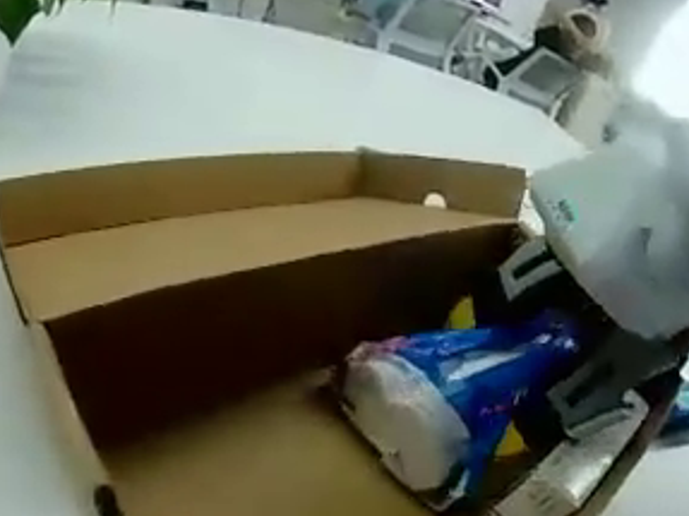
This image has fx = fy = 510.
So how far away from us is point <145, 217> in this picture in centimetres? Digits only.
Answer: 30.6
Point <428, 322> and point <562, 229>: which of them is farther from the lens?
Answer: point <428, 322>
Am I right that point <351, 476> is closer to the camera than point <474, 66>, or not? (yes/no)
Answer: yes
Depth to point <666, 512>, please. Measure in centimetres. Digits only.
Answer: 27.5
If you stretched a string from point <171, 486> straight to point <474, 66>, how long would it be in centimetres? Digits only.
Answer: 319.6
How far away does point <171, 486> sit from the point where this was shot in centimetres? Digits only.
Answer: 19.6
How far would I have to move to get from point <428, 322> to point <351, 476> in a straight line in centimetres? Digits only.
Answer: 12.4
